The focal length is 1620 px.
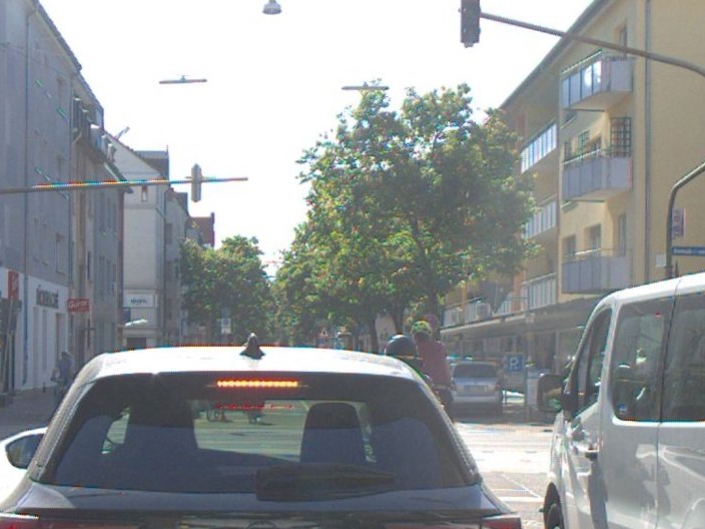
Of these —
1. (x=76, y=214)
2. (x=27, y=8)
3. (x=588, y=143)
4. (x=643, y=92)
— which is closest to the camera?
(x=643, y=92)

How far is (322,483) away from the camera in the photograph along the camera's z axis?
4.67 meters

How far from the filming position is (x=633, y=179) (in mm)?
47915

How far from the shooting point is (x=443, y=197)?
53074mm

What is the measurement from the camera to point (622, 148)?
5095cm

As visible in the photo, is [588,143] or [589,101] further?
[588,143]

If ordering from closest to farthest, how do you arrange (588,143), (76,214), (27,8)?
(27,8) → (588,143) → (76,214)

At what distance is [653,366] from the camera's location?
8282 mm

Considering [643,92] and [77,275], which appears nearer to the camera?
[643,92]

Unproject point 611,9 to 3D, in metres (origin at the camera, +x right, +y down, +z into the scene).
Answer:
(8.13, -7.62, 51.68)

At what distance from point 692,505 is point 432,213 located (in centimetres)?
4542

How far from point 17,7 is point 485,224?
16449 mm

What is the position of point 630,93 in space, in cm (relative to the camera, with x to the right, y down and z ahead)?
(821, -479, 4850)

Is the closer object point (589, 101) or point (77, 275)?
point (589, 101)

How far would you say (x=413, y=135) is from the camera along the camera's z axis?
191 feet

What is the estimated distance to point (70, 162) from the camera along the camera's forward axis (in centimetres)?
6280

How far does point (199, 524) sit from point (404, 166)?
50497 mm

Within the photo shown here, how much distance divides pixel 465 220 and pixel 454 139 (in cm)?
386

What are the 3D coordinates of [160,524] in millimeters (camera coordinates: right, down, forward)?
(-539, 694, 4496)

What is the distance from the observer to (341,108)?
58243 millimetres

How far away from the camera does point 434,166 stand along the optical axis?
55.6 m

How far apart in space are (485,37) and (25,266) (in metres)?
31.5

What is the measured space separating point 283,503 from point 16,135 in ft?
152
